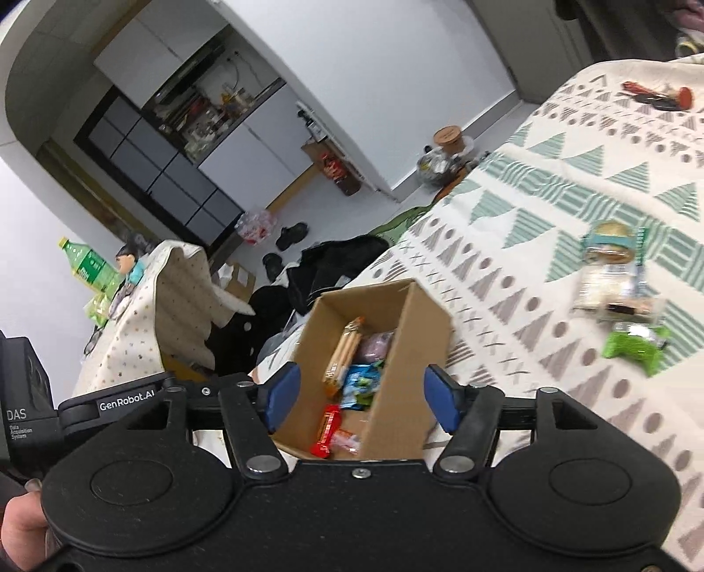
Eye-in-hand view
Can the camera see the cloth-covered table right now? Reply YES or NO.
YES.
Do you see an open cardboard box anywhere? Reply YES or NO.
YES.
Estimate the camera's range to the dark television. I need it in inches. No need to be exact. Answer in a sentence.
I don't see any dark television in this image.
